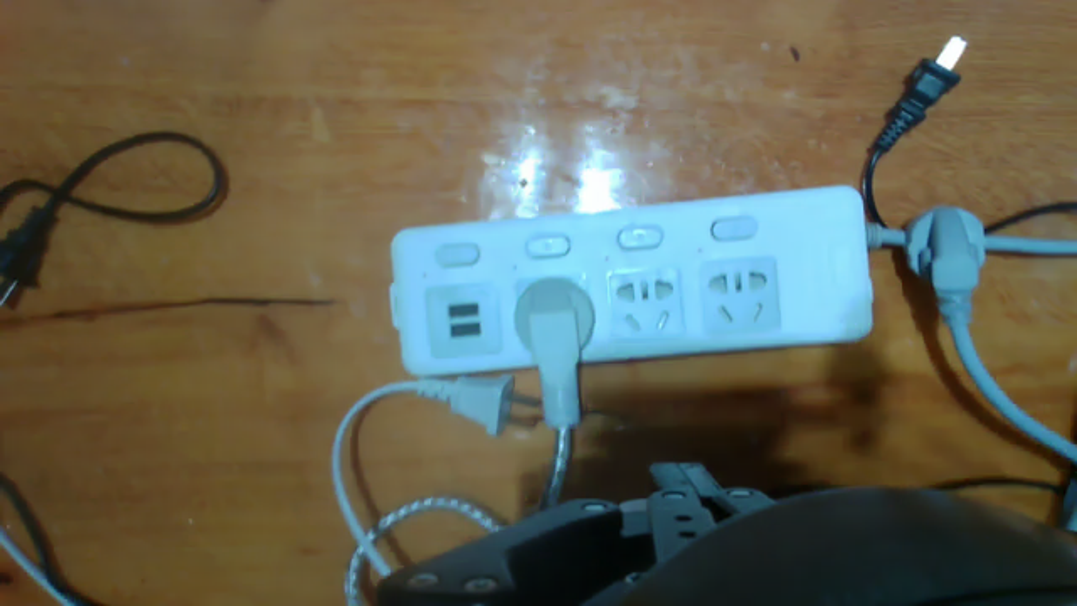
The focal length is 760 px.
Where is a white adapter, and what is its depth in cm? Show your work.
Position in the image: (724, 275)
Edges: (393, 308), (867, 261)
Size in the image = sqrt((867 - 393)^2 + (308 - 261)^2) = 476 px
Physical size: about 21.6 cm
Distance = focal length * physical size / size in the image = 760 * 21.6 / 476 = 34.5 cm
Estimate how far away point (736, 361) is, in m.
0.374
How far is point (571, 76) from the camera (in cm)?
37.6
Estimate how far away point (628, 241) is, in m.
0.343
